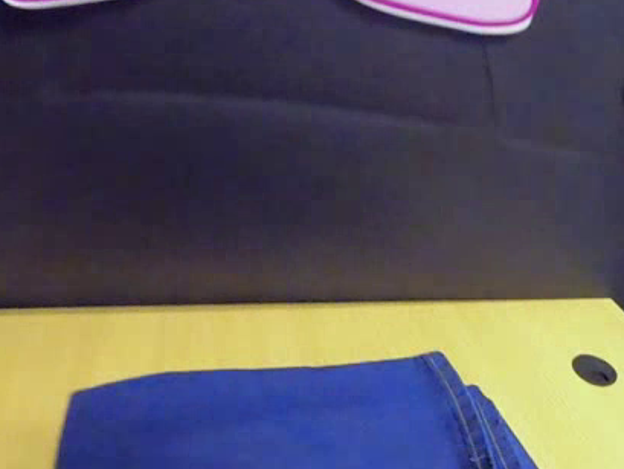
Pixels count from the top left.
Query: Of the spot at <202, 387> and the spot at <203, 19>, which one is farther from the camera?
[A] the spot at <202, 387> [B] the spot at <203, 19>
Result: A
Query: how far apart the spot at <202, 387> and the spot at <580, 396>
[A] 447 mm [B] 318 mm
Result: B
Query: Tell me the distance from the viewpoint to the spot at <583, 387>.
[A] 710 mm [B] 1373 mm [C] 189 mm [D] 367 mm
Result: D
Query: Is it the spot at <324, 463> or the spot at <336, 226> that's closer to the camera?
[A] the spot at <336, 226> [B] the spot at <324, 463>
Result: B
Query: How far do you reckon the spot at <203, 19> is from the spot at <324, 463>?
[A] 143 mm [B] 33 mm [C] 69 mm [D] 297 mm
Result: D
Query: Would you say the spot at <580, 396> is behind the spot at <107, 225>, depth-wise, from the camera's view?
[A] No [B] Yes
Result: B
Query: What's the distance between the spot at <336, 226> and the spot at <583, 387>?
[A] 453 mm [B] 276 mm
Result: B
